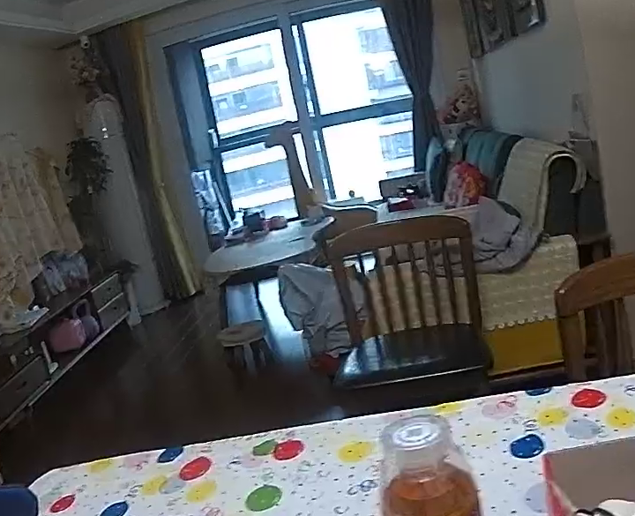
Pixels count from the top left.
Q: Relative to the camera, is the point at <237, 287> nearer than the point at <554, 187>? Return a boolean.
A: False
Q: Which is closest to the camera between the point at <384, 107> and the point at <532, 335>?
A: point at <532, 335>
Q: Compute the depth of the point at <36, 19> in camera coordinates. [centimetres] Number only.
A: 403
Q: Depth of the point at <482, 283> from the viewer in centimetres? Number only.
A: 199
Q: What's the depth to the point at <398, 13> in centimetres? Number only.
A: 457
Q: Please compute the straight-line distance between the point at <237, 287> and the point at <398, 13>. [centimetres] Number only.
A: 228
